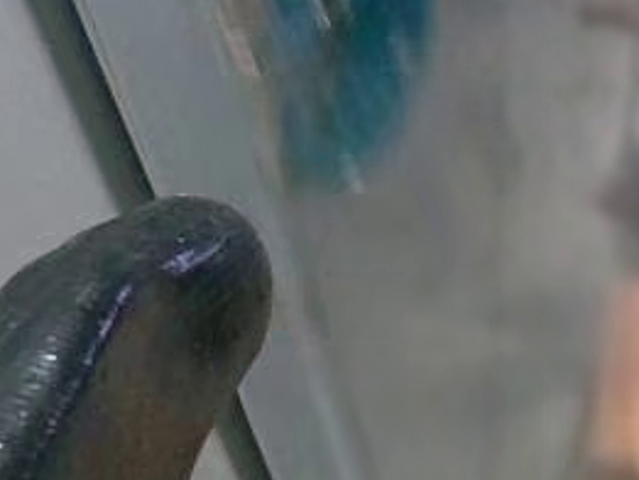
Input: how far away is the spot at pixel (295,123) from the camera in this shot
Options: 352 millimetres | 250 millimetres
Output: 250 millimetres
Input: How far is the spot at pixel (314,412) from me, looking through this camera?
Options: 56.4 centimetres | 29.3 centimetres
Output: 29.3 centimetres
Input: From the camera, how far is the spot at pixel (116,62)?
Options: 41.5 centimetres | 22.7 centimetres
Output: 22.7 centimetres
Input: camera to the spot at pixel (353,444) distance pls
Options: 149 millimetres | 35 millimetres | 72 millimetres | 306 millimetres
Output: 306 millimetres
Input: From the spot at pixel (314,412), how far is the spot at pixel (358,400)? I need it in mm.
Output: 18 millimetres.
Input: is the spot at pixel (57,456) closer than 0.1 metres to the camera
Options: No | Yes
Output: Yes
